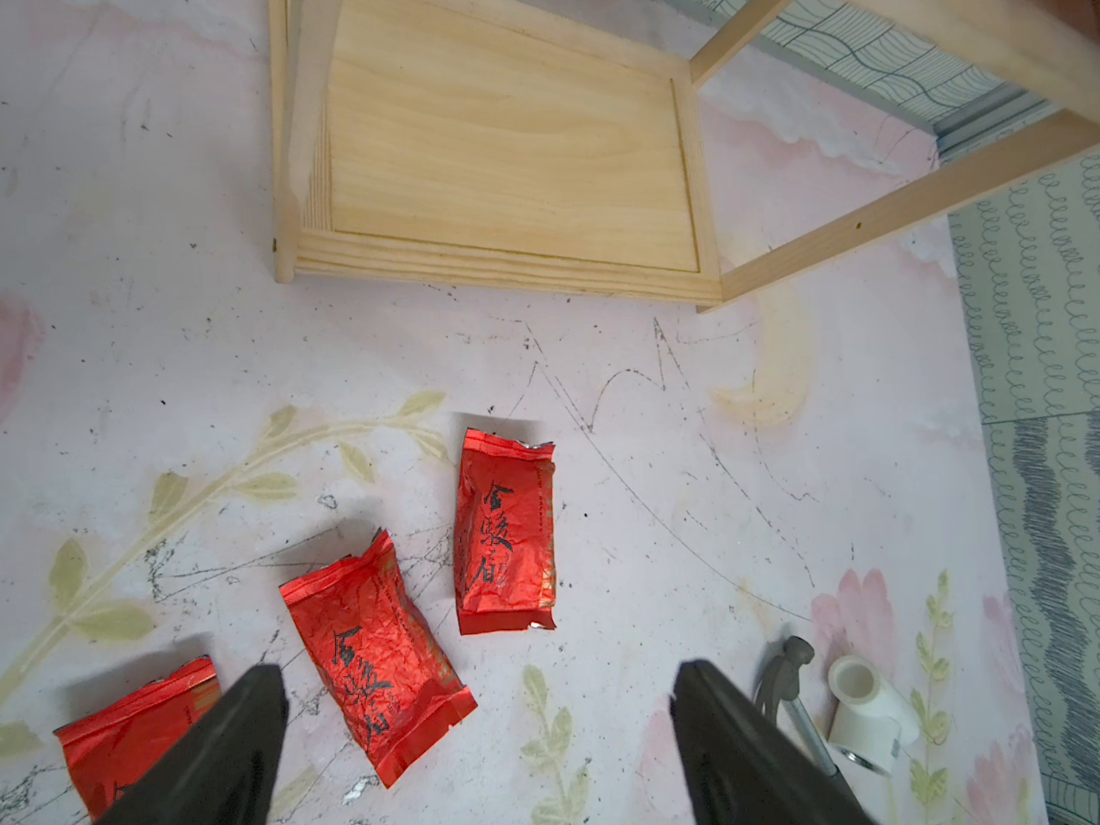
### Depth of the red packet at pixel (402,696) from the viewer?
A: 125 millimeters B: 415 millimeters C: 228 millimeters
C

### In this picture, how far from the camera is the red tea bag at pixel (116,743)?
A: 91 millimeters B: 197 millimeters C: 932 millimeters D: 428 millimeters
B

### please estimate depth for the small white fitting
A: 348 millimeters B: 186 millimeters C: 99 millimeters D: 651 millimeters
A

### Next: overall length of the red packet at pixel (402,696).
A: 94 millimeters B: 161 millimeters C: 54 millimeters D: 32 millimeters
A

### How far apart are the small white fitting at pixel (876,721) and the red tea bag at pixel (116,743) in real space, point to point?
A: 455 millimeters B: 779 millimeters
A

